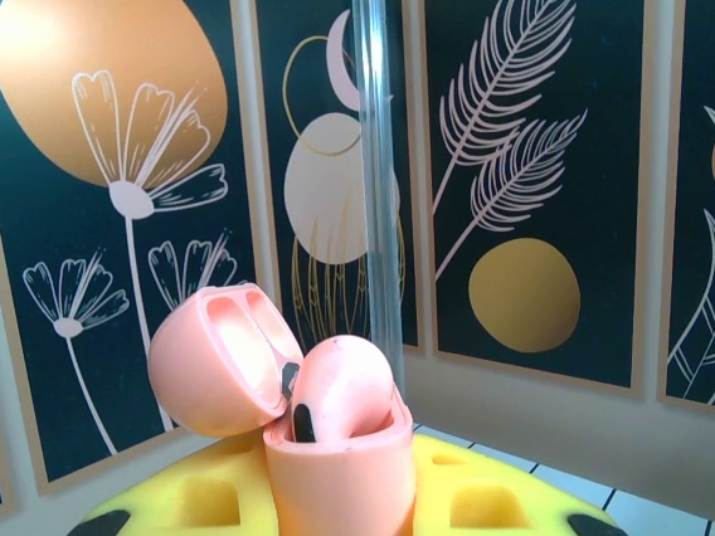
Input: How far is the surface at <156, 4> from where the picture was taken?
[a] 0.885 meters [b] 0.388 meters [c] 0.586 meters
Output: c
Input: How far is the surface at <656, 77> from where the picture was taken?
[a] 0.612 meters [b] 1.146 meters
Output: a
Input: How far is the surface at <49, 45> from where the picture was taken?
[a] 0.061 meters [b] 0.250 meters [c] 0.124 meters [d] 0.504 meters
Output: d
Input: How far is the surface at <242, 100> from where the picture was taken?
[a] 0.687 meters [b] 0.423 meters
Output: a
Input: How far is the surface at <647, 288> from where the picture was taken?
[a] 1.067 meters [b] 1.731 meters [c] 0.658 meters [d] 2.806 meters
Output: c
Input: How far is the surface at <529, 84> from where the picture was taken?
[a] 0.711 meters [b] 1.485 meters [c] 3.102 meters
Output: a
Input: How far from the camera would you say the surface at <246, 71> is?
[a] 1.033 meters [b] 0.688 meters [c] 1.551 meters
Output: b
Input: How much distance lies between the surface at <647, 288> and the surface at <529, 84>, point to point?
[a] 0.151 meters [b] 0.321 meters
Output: b
